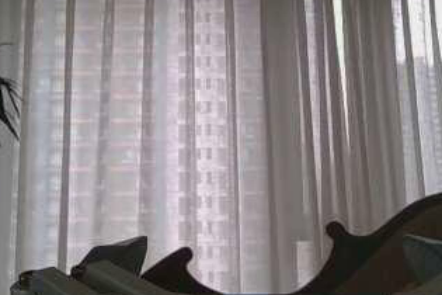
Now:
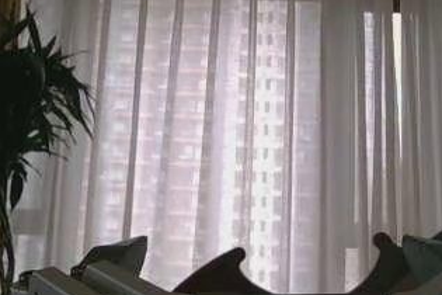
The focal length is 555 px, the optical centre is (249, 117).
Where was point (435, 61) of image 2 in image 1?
[377, 45]
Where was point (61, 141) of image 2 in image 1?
out of view
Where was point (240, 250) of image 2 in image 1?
[187, 251]
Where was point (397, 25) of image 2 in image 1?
[338, 11]
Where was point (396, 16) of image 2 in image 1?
[336, 1]
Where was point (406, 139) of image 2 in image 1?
[352, 126]
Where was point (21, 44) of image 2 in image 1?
out of view
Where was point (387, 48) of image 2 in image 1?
[329, 34]
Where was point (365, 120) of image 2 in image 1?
[310, 108]
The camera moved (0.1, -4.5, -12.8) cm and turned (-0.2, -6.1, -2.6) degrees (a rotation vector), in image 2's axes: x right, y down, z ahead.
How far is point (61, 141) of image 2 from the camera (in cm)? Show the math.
Same point in image 1: out of view, so can't triangulate
Estimated depth: about 258.0 cm
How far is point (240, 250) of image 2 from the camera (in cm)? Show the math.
Same point in image 1: (187, 251)
Lens distortion: small
Without the rotation = (187, 251) rotated by (0.2, 6.1, 2.6) degrees = (240, 246)
Parallax in y = 246 - 250 = -4 px, too small to triangulate
Estimated depth: about 207.7 cm
